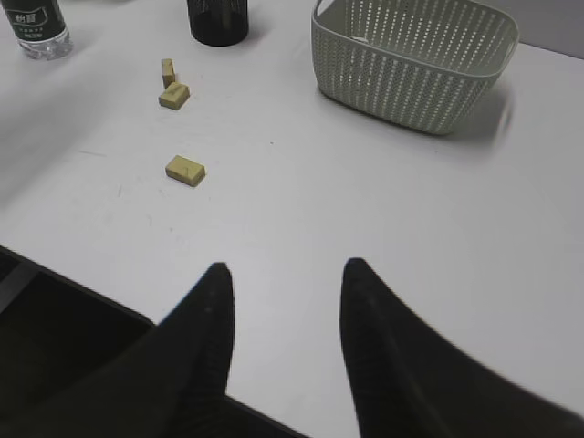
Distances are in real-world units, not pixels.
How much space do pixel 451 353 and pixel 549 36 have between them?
67.3cm

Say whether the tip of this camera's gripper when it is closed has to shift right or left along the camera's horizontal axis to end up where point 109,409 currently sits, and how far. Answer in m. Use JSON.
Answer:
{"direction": "left", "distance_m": 0.024}

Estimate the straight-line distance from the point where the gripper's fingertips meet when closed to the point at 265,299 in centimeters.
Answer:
25.2

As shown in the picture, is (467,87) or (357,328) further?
(467,87)

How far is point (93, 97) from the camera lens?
512 mm

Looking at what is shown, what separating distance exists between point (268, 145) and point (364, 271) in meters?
0.379

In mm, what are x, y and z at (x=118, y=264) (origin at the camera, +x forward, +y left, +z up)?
(381, 148, -53)

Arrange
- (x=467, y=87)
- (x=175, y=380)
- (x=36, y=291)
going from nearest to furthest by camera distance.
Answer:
(x=175, y=380) < (x=467, y=87) < (x=36, y=291)

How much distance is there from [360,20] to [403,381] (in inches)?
22.31

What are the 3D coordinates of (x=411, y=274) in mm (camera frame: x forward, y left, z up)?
(387, -102, -62)

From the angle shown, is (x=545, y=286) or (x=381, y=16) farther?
(x=381, y=16)

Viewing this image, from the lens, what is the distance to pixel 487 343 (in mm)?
351

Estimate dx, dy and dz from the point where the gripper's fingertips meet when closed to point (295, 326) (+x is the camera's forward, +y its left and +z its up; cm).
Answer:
(23.2, -0.2, -7.3)

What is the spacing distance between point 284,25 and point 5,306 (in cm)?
96.2

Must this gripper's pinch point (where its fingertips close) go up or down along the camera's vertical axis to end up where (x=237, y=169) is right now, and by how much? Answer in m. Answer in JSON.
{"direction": "up", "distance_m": 0.058}

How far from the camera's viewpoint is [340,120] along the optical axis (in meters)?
0.508

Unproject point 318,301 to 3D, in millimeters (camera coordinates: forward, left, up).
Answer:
(366, -20, -82)

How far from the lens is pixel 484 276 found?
38.8cm

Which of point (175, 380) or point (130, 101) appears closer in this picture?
point (175, 380)

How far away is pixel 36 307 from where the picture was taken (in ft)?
3.645

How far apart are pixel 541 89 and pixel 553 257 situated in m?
0.257

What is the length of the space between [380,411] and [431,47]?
0.555 metres

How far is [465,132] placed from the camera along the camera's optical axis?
504 mm

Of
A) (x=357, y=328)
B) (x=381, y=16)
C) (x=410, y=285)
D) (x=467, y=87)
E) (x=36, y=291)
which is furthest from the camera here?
(x=36, y=291)

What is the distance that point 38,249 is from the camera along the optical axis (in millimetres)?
386

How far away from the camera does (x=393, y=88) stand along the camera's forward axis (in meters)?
0.463

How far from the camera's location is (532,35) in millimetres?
622
